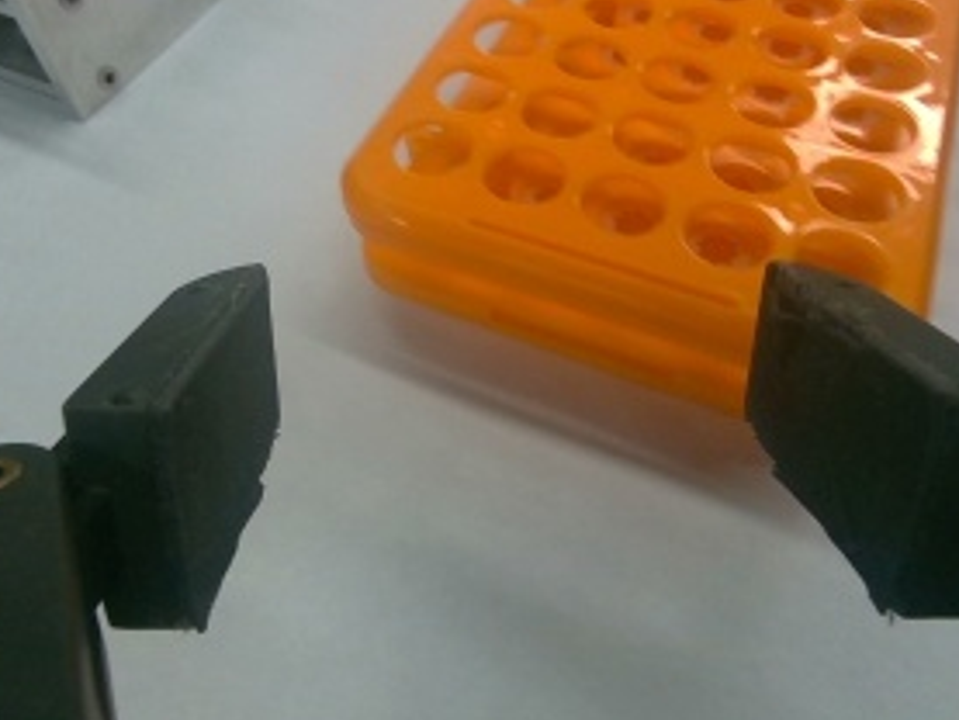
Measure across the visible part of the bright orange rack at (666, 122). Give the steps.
True span ≈ 12.4 cm
Edges: (399, 100), (948, 172)
Span in the image = sqrt((948 - 399)^2 + (172 - 100)^2) = 554 px
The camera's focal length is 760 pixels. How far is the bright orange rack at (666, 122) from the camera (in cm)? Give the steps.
Depth = focal length * true span / span in the image = 760 * 12.4 / 554 = 17.0 cm
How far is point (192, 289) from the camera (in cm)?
9.5
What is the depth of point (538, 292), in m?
0.160
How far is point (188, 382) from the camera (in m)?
0.074
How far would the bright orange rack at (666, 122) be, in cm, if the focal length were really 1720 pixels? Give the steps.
Depth = focal length * true span / span in the image = 1720 * 12.4 / 554 = 38.5 cm
